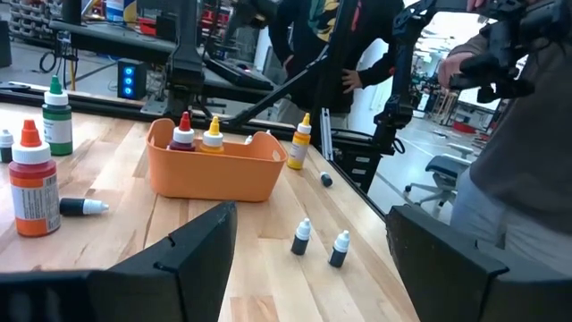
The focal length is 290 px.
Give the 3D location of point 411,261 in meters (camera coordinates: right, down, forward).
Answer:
(0.038, 0.030, 0.088)

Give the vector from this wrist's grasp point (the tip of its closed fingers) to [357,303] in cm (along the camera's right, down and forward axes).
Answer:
(7.1, 14.6, 23.0)

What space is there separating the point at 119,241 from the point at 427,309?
34.9 cm

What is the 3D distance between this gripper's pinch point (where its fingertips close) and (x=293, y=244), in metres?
0.298

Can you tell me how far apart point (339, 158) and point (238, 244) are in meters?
0.715

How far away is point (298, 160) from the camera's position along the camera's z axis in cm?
64.1

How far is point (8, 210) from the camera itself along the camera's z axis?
0.337m

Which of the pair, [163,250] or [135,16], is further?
[135,16]

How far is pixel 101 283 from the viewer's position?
0.037m

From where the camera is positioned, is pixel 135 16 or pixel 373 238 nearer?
pixel 373 238

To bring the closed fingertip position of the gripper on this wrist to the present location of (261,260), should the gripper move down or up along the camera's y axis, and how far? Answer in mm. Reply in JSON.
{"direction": "down", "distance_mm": 104}

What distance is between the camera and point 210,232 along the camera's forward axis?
3.00 inches

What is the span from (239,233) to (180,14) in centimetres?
47.4

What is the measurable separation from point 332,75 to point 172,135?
1.473ft

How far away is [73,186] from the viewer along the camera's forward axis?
0.405 metres

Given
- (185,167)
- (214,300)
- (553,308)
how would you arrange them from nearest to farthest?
(553,308), (214,300), (185,167)

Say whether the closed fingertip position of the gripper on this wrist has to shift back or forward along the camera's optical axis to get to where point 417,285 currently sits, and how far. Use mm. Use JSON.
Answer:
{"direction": "back", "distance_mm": 24}

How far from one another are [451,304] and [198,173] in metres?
0.387

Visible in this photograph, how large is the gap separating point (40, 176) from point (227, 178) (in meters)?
0.215

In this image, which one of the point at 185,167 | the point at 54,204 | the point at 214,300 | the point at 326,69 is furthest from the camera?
the point at 326,69

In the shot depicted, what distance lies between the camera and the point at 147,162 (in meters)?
0.508

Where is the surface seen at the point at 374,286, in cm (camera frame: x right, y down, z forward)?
(11.0, 15.9, 37.1)

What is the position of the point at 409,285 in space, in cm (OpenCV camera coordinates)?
(3.8, 3.8, 8.9)

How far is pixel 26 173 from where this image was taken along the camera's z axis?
11.07 inches

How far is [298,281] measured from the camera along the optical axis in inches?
13.83

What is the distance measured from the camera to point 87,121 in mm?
595

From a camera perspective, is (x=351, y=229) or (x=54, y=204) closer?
(x=54, y=204)
